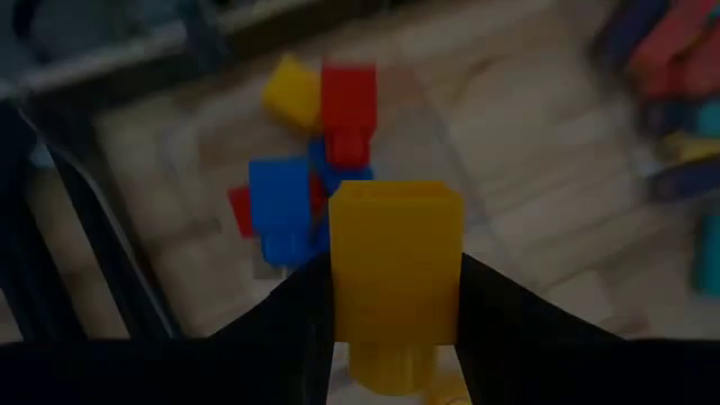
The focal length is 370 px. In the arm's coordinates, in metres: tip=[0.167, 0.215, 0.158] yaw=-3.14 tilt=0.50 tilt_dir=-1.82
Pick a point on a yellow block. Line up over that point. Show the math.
Yellow block: at (396, 264)
Spot straight below the gripper: (396, 269)
Error right in the image ≈ -0.004 m
Error up in the image ≈ 0.002 m
Image right, in the arm's axes = (cos(yaw), sin(yaw)) = (cos(-3.14), sin(-3.14)) = (-1.000, -0.002)
Image up, in the arm's axes = (-sin(yaw), cos(yaw)) = (0.002, -1.000)
Move = error right × image right + error up × image up = -0.004 × (-1.000, -0.002) + 0.002 × (0.002, -1.000) = (0.004, -0.002) m
New position = tip + move = (0.167, 0.215) + (0.004, -0.002) = (0.171, 0.213) m
Distance to move = √(0.004² + (-0.002)²) = 0.004 m
Lined up before the move (within 0.02 m)? 0.004 < 0.02, so yes
